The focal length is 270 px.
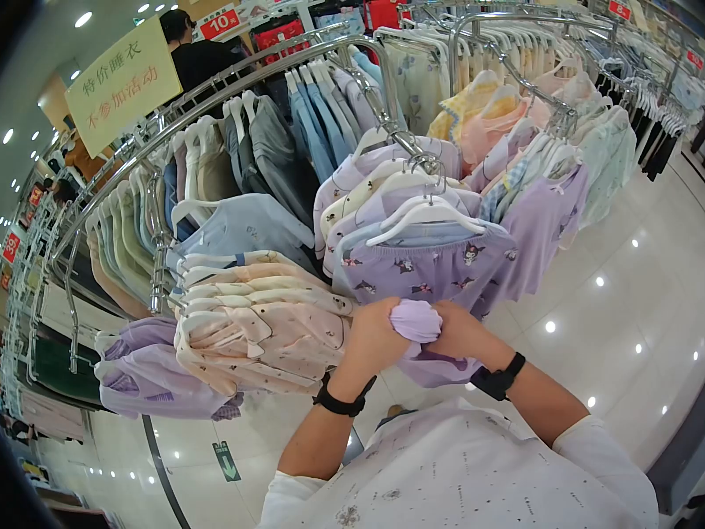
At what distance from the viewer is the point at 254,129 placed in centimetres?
63.3

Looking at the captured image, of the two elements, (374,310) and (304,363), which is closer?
(374,310)

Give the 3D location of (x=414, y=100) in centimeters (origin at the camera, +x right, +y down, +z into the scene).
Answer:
(19.9, -55.3, 77.7)

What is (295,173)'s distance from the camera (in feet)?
2.942

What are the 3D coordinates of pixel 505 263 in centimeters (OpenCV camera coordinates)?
(34.8, -0.1, 55.2)

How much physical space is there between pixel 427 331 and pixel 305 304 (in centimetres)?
31.5

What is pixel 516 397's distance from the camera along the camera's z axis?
31.2 cm

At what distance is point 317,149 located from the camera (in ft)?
2.095

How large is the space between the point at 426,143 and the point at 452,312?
0.387 meters

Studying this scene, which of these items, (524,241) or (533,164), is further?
(524,241)

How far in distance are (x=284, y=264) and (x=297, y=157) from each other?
1.412ft

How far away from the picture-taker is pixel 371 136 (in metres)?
0.545

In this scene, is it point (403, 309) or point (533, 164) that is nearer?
point (403, 309)

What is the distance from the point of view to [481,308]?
77.9cm

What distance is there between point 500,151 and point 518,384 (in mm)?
522

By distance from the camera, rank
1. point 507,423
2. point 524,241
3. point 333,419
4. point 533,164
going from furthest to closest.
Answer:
point 524,241
point 533,164
point 507,423
point 333,419

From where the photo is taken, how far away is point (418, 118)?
848 millimetres

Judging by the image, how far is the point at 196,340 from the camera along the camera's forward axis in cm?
54.3

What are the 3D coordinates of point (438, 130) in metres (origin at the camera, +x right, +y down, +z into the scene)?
(0.219, -0.351, 0.623)

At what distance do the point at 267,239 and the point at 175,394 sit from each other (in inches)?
26.09

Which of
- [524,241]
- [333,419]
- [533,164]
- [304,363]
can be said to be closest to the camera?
[333,419]

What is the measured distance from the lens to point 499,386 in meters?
0.342

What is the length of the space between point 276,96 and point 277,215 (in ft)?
4.126
